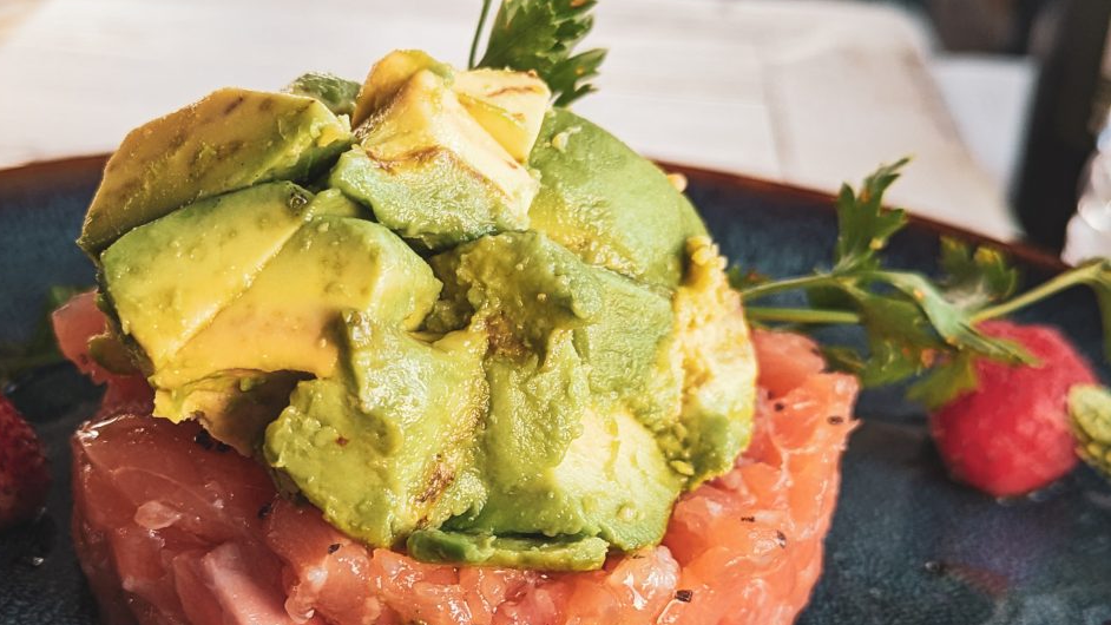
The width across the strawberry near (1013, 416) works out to 2 centimetres.
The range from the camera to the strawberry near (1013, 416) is 32 centimetres.
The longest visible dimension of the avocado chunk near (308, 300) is 3 centimetres.
